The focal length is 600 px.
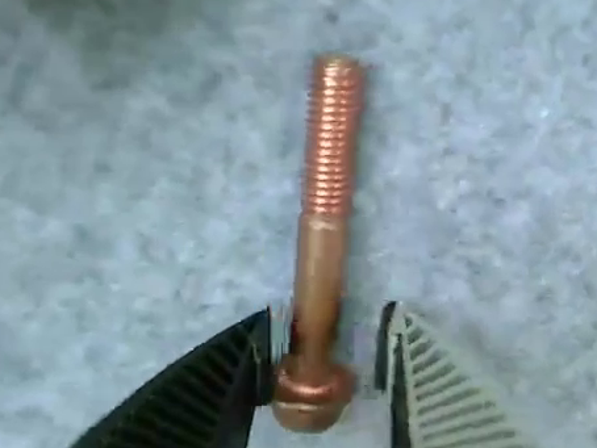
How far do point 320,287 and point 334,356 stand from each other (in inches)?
0.81

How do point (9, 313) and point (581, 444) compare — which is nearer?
point (9, 313)

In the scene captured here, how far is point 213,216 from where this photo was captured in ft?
0.37

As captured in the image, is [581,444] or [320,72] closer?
[320,72]

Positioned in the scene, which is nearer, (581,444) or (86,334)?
(86,334)

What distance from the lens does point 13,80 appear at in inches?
3.88

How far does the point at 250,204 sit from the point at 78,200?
3.1cm

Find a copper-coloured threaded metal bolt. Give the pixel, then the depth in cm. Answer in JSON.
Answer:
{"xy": [328, 171], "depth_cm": 10.5}

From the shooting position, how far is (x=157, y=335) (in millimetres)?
123

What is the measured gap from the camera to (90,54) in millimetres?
98

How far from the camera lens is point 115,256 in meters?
0.11

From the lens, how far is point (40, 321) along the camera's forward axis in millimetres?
119

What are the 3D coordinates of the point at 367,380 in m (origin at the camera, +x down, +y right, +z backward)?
(0.035, 0.015, -0.133)

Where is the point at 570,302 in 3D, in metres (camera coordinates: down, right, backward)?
(0.017, 0.058, -0.128)

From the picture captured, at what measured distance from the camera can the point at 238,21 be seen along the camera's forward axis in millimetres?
97

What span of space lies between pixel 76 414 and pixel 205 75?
0.264 feet

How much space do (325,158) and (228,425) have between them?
0.158ft

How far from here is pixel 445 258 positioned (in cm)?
12.0
